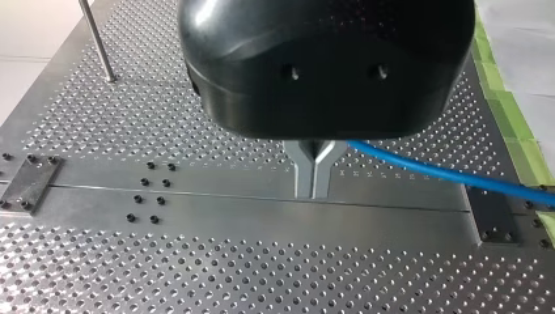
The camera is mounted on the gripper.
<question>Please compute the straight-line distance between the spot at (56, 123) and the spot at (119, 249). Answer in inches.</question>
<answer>Around 10.7 inches, point to point.</answer>
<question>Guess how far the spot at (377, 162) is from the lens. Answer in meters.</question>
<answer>I'd estimate 0.591 meters.</answer>
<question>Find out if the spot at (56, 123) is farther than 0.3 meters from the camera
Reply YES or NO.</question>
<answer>YES</answer>
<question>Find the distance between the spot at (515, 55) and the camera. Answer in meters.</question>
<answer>The camera is 0.787 meters from the spot at (515, 55).</answer>
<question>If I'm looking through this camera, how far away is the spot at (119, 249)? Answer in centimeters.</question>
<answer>Its depth is about 48.9 centimeters.</answer>
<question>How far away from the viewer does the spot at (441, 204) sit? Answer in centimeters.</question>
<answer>The depth is 54.3 centimeters.</answer>
